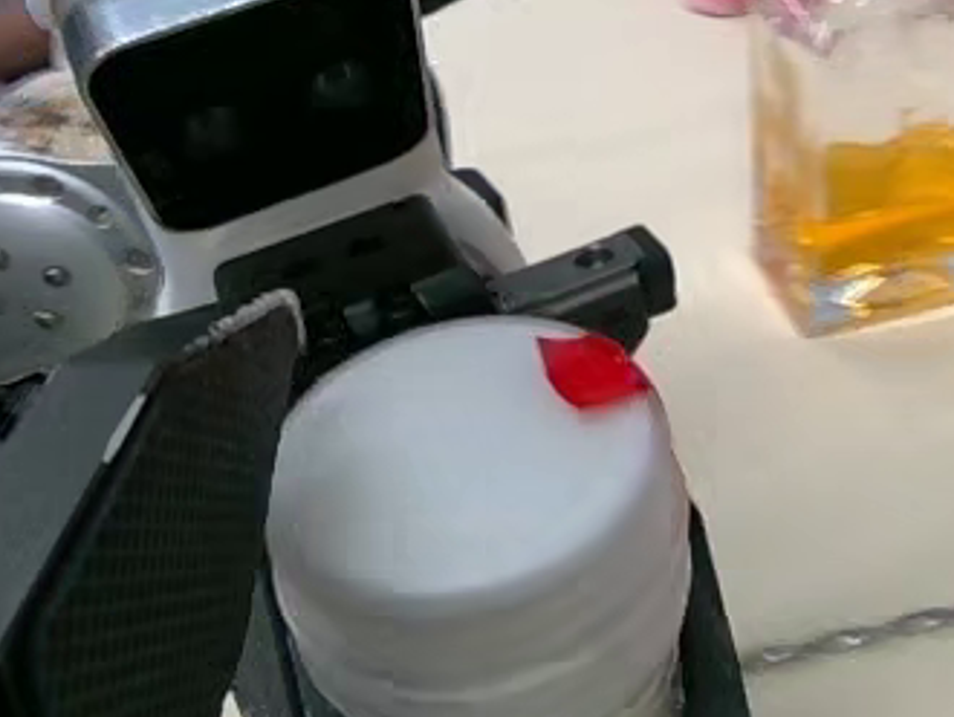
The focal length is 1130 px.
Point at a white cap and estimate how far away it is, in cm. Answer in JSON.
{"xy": [478, 536], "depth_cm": 9.6}
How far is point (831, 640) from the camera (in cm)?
30.0
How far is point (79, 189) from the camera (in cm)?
23.2
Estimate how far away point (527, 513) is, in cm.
9.7
